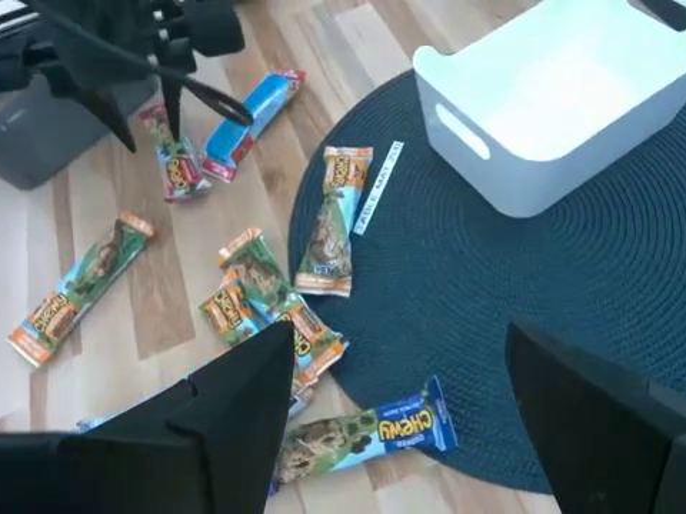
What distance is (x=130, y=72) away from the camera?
1.001 feet

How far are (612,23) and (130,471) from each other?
1.546 feet

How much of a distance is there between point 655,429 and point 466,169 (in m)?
0.324

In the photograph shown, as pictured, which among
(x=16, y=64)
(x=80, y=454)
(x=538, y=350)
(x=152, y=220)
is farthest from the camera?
(x=152, y=220)

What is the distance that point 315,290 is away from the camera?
0.347 m

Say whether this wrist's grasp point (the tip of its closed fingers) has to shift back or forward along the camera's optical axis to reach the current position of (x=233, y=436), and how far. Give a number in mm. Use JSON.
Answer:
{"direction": "back", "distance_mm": 39}

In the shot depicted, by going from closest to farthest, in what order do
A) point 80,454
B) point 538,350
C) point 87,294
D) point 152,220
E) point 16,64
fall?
1. point 80,454
2. point 538,350
3. point 16,64
4. point 87,294
5. point 152,220

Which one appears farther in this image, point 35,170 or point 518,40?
point 35,170

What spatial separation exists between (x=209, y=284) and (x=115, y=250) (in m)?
0.089

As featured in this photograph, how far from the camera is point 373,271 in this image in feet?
1.169

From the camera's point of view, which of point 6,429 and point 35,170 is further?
point 35,170

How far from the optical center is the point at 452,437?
0.925ft

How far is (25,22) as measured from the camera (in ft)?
1.906

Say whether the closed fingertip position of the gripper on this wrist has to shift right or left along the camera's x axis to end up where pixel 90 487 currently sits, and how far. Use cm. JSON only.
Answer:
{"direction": "left", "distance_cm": 3.5}

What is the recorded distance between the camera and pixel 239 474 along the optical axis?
72 millimetres

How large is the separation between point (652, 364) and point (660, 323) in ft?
0.099

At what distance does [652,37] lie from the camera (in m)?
0.360

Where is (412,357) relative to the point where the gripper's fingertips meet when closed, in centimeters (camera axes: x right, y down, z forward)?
(3.4, 5.0, 21.2)

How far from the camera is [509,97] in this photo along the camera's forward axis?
40.2cm

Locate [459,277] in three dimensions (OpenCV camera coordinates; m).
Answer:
(0.086, 0.015, 0.341)

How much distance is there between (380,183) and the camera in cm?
39.3

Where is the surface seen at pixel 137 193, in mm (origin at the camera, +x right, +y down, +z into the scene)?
(-190, -59, 437)

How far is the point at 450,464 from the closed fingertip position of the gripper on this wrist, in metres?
0.215

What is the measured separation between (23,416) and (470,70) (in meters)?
0.440

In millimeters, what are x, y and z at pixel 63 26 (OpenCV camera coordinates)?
(-167, -138, 281)

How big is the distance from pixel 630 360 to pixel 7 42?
0.489 meters

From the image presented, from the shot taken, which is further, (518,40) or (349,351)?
(518,40)
